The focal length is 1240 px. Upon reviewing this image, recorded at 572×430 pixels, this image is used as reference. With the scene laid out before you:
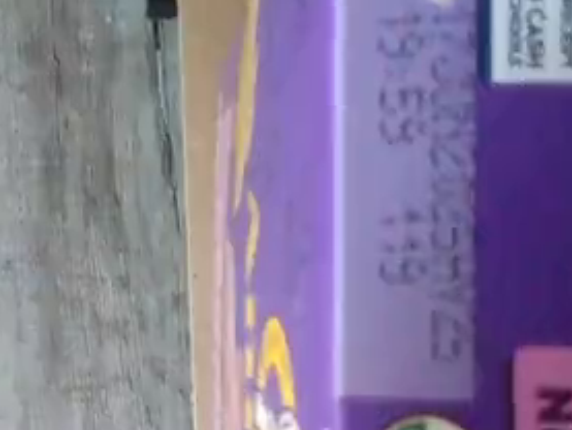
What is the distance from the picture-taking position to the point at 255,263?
0.16 metres

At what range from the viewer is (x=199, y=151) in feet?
1.02

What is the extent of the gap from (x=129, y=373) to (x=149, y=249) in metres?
0.04

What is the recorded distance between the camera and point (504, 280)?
111 mm

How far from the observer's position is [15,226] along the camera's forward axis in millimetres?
374

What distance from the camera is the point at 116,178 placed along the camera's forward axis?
380 mm

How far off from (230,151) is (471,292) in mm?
114

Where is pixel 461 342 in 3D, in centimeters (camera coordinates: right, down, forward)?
(1.5, 1.1, 11.1)

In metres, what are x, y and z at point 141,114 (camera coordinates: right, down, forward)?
(-0.045, -0.031, 0.382)

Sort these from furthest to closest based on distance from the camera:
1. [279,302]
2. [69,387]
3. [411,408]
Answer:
[69,387]
[279,302]
[411,408]

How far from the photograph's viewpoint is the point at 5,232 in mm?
373

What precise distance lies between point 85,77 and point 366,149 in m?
0.28

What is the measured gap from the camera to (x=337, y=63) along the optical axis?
112mm

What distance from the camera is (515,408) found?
11.1 centimetres

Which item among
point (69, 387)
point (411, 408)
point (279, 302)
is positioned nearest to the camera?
point (411, 408)

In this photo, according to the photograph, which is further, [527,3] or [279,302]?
[279,302]

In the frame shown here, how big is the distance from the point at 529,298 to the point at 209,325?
0.646 feet

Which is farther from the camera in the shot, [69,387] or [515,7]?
[69,387]

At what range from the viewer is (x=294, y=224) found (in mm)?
131

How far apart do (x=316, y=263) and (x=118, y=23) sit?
27.8cm

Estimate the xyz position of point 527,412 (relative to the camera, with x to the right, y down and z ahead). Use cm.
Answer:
(2.1, 1.7, 11.1)

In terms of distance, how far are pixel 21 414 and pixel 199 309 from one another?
0.09 m

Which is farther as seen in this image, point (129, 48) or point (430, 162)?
point (129, 48)
